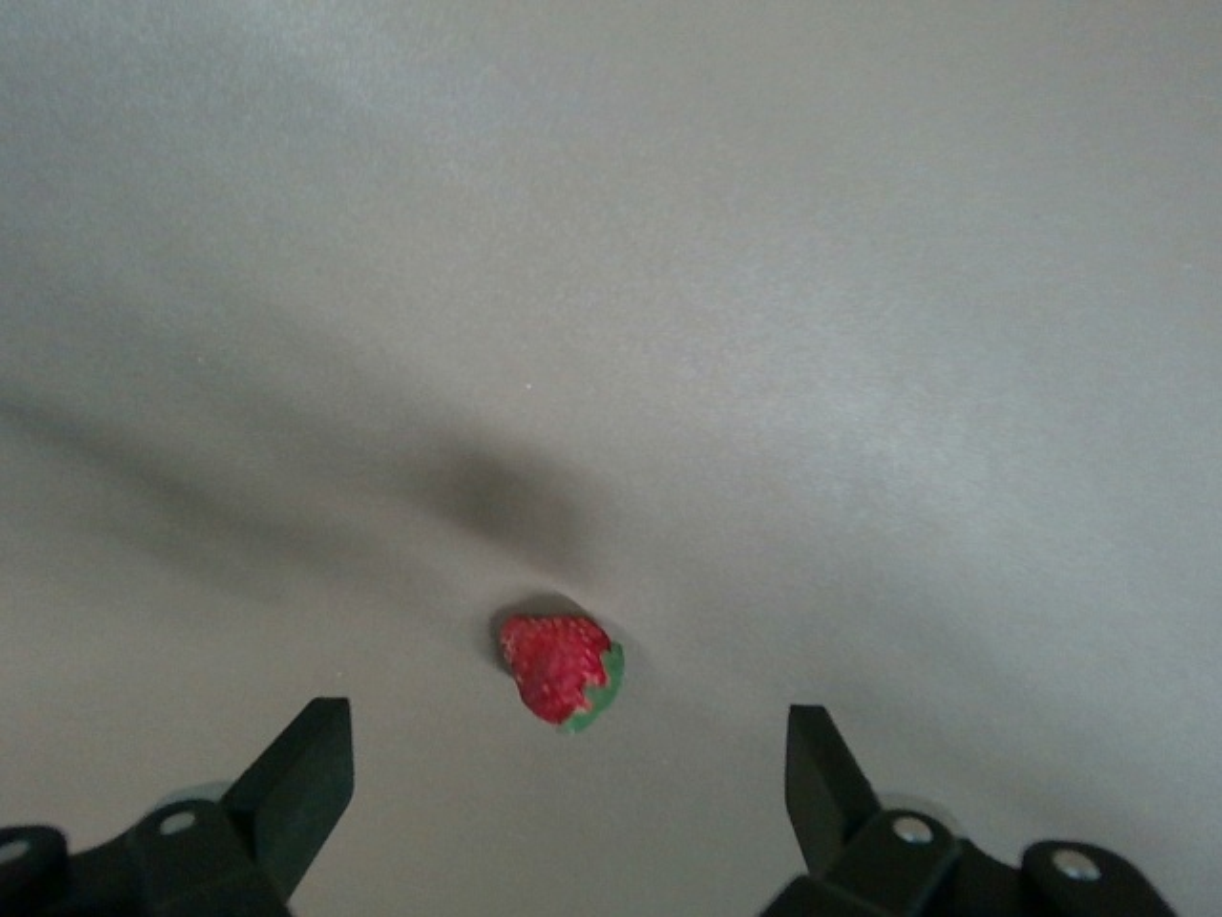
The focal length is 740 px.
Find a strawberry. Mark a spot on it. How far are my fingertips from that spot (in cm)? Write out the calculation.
Where the fingertips would meet: at (570, 746), depth ≈ 16.4 cm
Strawberry: at (566, 663), depth ≈ 20.6 cm
Forward = object depth - fingertip depth = 20.6 - 16.4 = 4.2 cm
Right of the fingertips ≈ -0.4 cm
Down from the fingertips ≈ -0.7 cm
Total distance = √(forward² + right² + down²) = √(4.2² + (-0.4)² + (-0.7)²) = 4.3 cm
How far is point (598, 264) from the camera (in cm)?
19.3
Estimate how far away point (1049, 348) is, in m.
0.219
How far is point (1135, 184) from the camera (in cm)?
20.9
